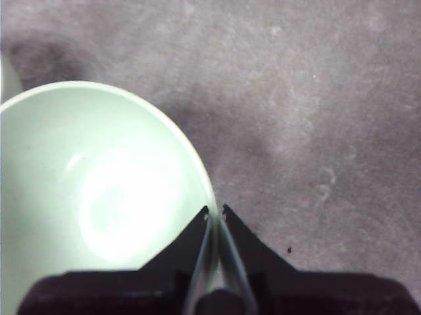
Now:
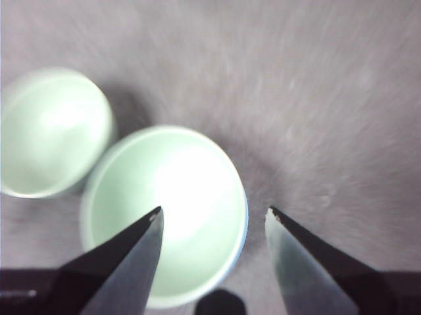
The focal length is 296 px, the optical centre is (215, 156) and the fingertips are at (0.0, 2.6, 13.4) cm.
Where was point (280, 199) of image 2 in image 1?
[262, 190]
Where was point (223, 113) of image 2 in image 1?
[181, 73]
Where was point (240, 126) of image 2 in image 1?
[205, 90]
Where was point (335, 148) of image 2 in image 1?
[336, 117]
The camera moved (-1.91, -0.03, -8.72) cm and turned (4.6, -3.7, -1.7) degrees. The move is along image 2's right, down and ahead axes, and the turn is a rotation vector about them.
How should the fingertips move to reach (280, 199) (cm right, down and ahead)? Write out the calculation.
Same point in image 1: (262, 190)
Lens distortion: small
With the camera's turn undone = (262, 190) rotated by (-4.6, 3.7, 1.7) degrees = (281, 217)
Shift in y = 217 - 199 = 18 px
Pixels from centre = 217 - 156 = 61 px
Depth = (focal length * move down - pixels from centre * move ahead) / shift = (296 * (-0.03) - 61 * (-8.72)) / 18 = (-8.88 - (-531.92)) / 18 = 523.04 / 18 = 29.1 cm
Right of the camera = (x - centre x) * depth / focal length = (280 - 215) * 29.1 / 296 = 6.4 cm
Down from the camera = (y - centre y) * depth / focal length = (199 - 156) * 29.1 / 296 = 4.2 cm
From the fingertips = (right, down, depth) - fingertips = (6.4, 4.2, 29.1) - (0.0, 2.6, 13.4) = (6.4, 1.6, 15.7) cm
Between the fingers? no
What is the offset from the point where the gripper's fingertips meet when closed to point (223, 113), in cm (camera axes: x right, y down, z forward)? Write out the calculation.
Same point in image 1: (181, 73)
Lens distortion: small
With the camera's turn undone = (181, 73) rotated by (-4.6, 3.7, 1.7) degrees = (203, 98)
Shift in x = 203 - 223 = -20 px
Pixels from centre = 203 - 215 = -12 px
Depth = (focal length * move right - pixels from centre * move ahead) / shift = (296 * (-1.91) - (-12) * (-8.72)) / (-20) = (-565.36 - 104.64) / (-20) = -670 / (-20) = 33.5 cm
Right of the camera = (x - centre x) * depth / focal length = (223 - 215) * 33.5 / 296 = 0.9 cm
Down from the camera = (y - centre y) * depth / focal length = (113 - 156) * 33.5 / 296 = -4.9 cm
From the fingertips = (right, down, depth) - fingertips = (0.9, -4.9, 33.5) - (0.0, 2.6, 13.4) = (0.9, -7.5, 20.1) cm
Between the fingers? no
